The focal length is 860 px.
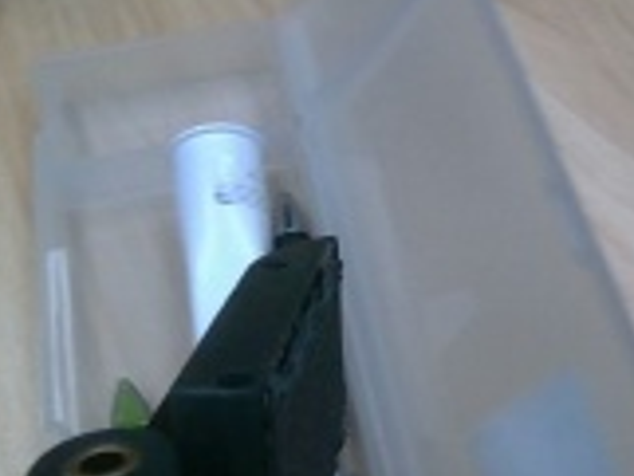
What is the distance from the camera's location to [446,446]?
20.8cm

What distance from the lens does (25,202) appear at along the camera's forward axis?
10.29 inches

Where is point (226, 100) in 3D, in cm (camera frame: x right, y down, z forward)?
(-2.7, -4.3, 27.5)

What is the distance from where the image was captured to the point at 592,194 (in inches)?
9.61

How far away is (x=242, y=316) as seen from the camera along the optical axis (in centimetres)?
8.5

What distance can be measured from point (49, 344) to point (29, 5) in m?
0.128

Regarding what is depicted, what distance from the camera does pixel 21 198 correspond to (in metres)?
0.262

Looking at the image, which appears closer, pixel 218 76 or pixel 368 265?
pixel 368 265

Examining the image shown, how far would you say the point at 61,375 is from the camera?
0.757 ft

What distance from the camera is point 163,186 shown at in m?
0.259

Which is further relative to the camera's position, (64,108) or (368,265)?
(64,108)

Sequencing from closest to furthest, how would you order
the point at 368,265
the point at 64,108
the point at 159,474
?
1. the point at 159,474
2. the point at 368,265
3. the point at 64,108

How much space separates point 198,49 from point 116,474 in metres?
0.230

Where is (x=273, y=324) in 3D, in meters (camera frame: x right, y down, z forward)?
(-0.004, 0.008, 0.083)

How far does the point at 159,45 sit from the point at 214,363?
22.5 cm

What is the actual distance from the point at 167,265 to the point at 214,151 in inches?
1.38

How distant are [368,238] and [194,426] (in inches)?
6.62

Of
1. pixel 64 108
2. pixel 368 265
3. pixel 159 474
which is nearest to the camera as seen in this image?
pixel 159 474

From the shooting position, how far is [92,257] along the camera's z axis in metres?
0.248

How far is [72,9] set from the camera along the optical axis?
0.990ft

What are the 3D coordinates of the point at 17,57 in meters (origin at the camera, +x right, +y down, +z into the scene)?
(-0.093, -0.058, 0.292)

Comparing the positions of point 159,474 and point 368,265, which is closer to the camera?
point 159,474

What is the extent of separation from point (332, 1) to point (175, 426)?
207mm
